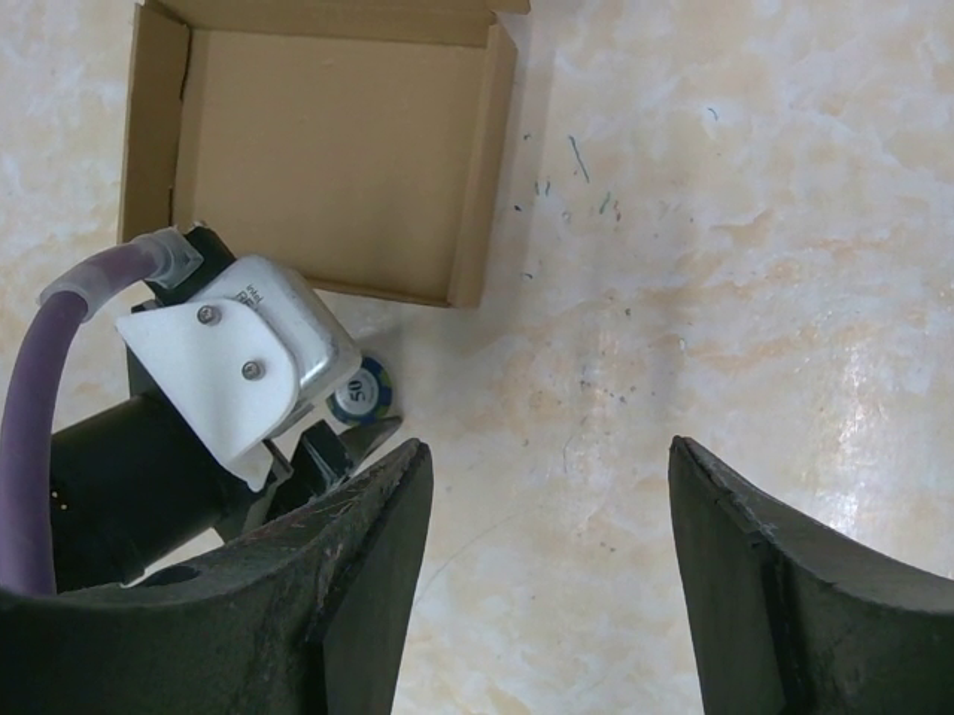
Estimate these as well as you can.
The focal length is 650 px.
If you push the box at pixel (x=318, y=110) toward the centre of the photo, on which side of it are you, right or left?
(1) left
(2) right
1

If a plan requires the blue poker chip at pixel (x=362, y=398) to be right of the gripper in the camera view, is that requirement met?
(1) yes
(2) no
2

